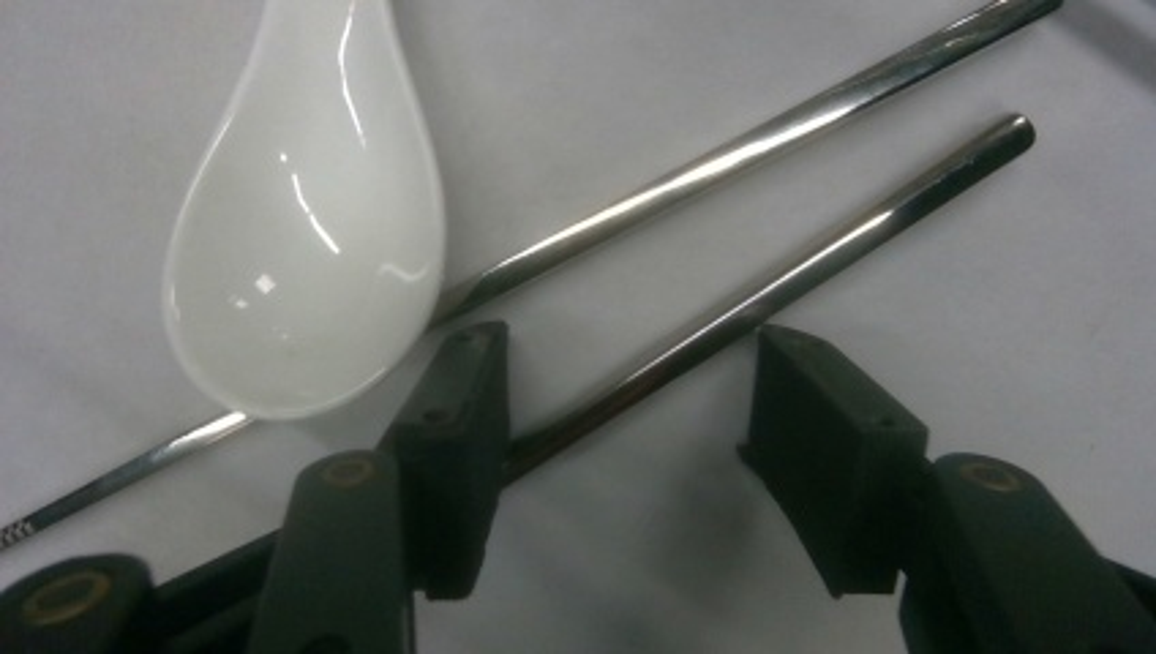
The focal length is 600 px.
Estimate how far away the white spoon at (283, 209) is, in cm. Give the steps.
True size ≈ 4.8 cm
Edges: (181, 209), (443, 209)
Size in pixels = 443 − 181 = 262 px
Depth = focal length × true size / size in pixels = 600 × 4.8 / 262 = 11.0 cm
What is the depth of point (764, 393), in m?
0.088
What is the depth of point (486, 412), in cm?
7.8
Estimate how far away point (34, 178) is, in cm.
10.7
